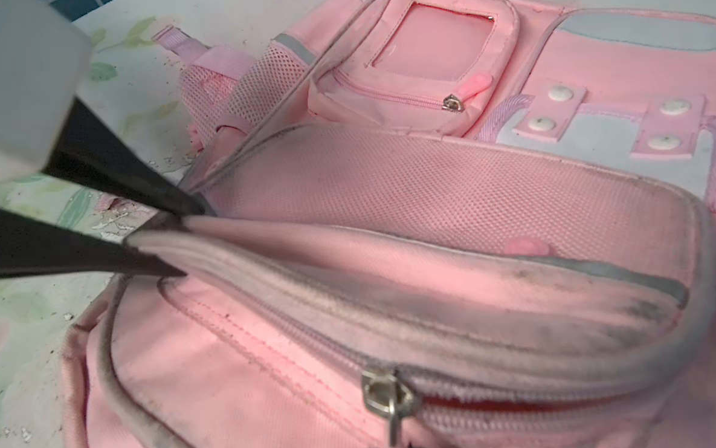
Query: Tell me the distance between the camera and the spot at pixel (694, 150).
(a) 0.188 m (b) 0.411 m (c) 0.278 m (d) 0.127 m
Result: a
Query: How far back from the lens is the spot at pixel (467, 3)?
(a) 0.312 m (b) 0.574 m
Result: a
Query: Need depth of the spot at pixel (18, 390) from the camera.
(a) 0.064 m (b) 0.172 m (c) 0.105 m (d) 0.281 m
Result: d
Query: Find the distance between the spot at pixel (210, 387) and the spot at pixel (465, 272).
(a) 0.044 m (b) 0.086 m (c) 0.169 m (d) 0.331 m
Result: b
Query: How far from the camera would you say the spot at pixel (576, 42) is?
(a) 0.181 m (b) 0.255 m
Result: b
